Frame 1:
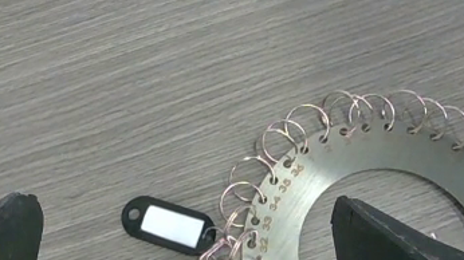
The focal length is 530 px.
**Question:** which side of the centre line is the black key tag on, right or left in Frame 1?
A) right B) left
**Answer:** B

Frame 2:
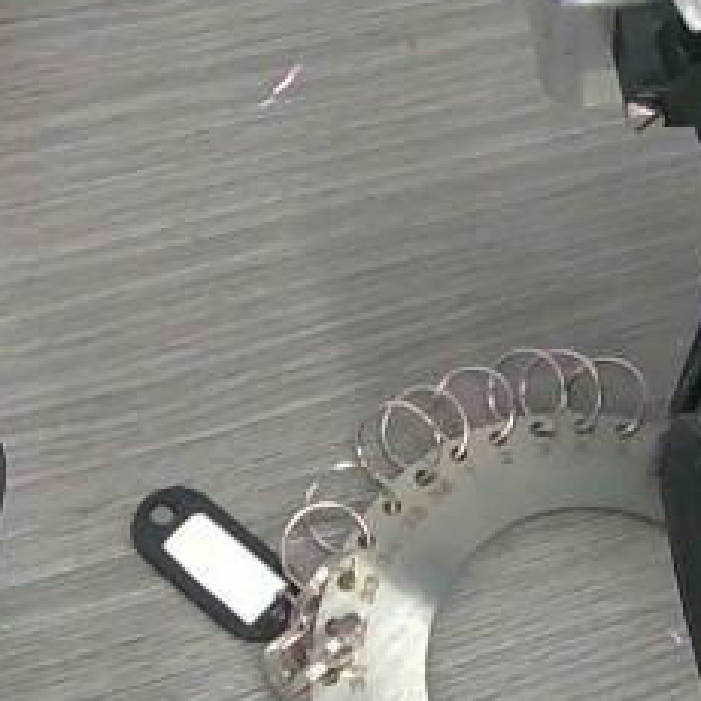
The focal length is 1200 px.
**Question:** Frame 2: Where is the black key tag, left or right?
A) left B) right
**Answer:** A

